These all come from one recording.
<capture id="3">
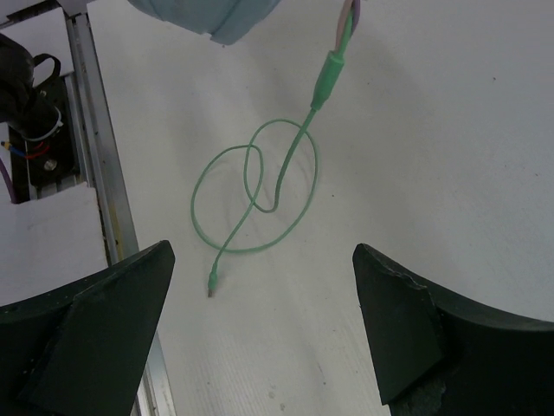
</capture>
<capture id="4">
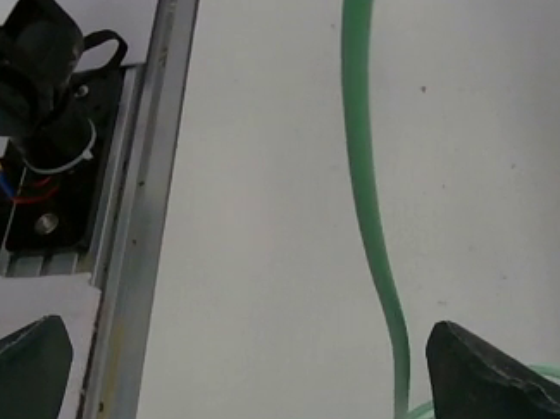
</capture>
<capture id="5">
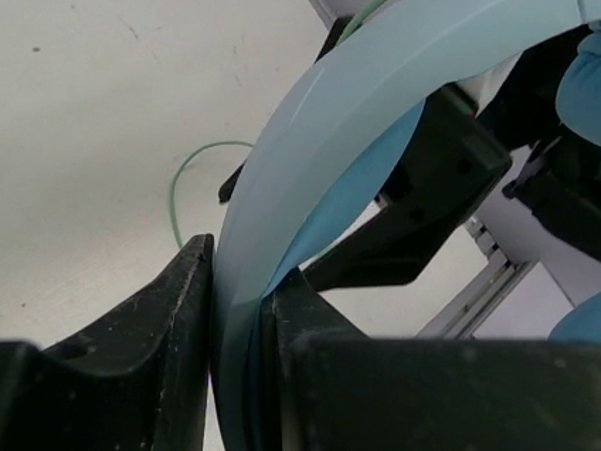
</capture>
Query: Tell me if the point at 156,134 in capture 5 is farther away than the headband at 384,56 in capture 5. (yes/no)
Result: Yes
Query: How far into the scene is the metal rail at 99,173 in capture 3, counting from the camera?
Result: Depth: 49.2 cm.
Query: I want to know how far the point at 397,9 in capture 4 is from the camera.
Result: It's roughly 62.8 cm from the lens.
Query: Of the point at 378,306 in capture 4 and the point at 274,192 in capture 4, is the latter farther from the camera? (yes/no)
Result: Yes
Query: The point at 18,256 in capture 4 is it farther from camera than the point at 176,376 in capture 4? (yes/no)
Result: Yes
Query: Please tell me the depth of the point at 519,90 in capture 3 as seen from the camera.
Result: 44.7 cm, roughly.
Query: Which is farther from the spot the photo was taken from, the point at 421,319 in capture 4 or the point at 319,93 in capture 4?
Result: My answer is the point at 319,93 in capture 4.
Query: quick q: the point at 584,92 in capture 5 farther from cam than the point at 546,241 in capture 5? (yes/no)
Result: No
